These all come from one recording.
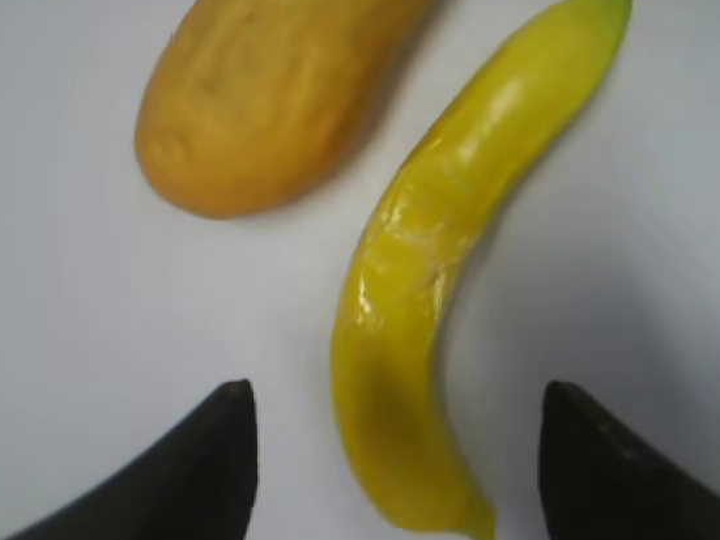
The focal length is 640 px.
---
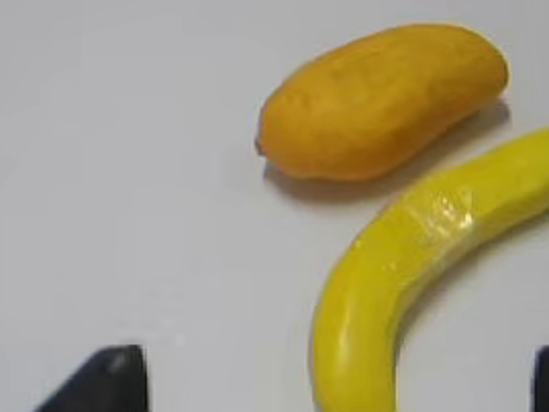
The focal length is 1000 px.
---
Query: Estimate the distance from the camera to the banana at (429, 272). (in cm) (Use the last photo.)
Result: 39
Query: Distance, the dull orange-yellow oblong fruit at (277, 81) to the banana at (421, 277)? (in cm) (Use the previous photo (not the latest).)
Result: 6
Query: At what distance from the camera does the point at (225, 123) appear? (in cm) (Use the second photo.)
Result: 47
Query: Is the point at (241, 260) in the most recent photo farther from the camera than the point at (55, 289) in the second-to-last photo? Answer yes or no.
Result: yes
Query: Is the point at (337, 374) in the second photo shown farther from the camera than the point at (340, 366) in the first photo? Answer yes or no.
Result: yes
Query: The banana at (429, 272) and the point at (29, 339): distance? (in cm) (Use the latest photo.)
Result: 16
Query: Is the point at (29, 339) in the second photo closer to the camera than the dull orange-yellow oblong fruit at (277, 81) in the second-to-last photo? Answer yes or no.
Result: no
